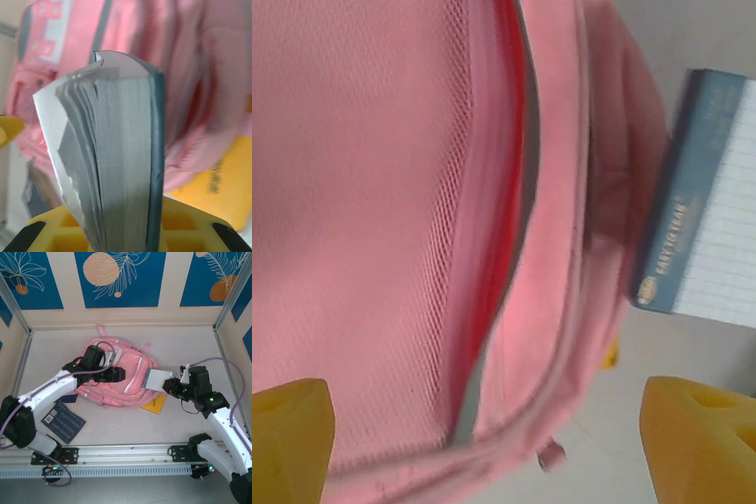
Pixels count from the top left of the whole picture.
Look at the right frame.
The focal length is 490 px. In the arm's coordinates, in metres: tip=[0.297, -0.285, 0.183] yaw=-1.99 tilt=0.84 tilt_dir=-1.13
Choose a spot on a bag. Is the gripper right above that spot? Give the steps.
Bag: pixel (303, 171)
Going straight down, the gripper lands at: (348, 362)
Offset right in the picture: about -0.018 m
Offset up in the picture: about 0.057 m
Picture right, in the arm's axes = (cos(yaw), sin(yaw)) = (cos(-1.99), sin(-1.99)) = (-0.407, -0.913)
Picture up, in the arm's axes = (-sin(yaw), cos(yaw)) = (0.913, -0.407)
Move = offset right * picture right + offset up * picture up = -0.018 * (-0.407, -0.913) + 0.057 * (0.913, -0.407) = (0.059, -0.007) m
Target = tip + move = (0.297, -0.285) + (0.059, -0.007) = (0.356, -0.292) m
Length of the move = sqrt(0.059^2 + (-0.007)^2) = 0.059 m
Lined up (within 0.02 m)? 0.059 >= 0.02, so no
